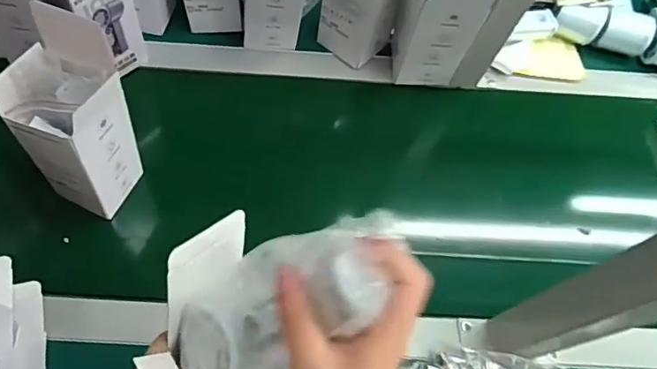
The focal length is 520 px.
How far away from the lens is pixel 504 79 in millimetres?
732

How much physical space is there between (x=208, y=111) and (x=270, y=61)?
0.531 ft

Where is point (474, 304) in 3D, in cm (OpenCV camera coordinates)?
(19.7, 16.4, 77.6)

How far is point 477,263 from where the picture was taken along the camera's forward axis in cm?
77.5

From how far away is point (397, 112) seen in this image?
0.814 meters

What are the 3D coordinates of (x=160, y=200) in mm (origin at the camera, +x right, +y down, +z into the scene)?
(-282, 27, 843)

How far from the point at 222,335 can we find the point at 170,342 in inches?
2.06

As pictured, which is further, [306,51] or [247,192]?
[247,192]

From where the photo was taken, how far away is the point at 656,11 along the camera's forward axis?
2.657ft

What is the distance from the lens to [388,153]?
0.886m

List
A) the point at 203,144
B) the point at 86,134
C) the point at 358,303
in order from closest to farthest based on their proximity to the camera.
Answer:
the point at 358,303, the point at 86,134, the point at 203,144

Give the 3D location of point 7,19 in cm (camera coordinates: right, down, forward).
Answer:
(-36.1, -18.5, 52.9)

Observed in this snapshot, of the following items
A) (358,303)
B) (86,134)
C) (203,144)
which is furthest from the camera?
(203,144)

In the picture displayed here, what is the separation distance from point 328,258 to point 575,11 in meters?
0.638

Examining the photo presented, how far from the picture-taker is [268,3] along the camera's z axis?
60.8 centimetres

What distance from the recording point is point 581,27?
75.1cm

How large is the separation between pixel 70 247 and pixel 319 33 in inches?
16.32

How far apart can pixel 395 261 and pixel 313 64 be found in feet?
1.672

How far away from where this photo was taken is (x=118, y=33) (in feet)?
1.899

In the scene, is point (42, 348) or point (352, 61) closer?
point (42, 348)

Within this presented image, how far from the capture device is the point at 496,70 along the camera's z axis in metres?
0.729

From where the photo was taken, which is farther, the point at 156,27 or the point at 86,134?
the point at 156,27

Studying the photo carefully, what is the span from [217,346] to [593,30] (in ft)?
2.211
